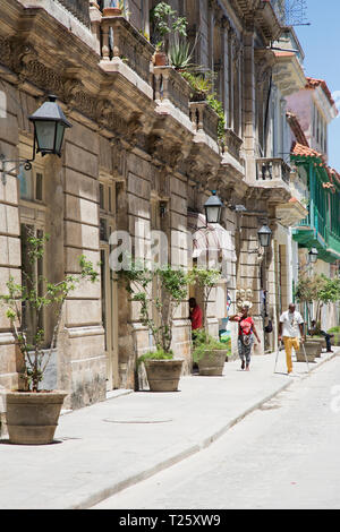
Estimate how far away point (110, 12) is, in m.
16.641
